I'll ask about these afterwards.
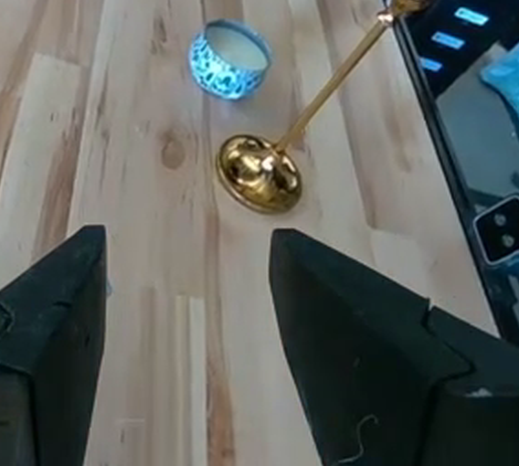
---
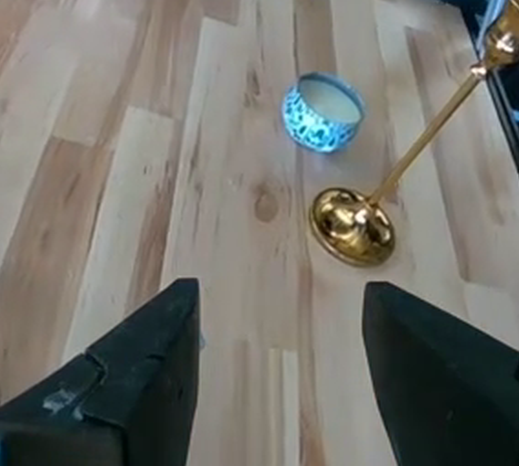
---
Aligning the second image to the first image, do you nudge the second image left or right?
left
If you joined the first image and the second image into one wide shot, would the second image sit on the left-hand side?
yes
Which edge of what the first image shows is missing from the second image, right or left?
right
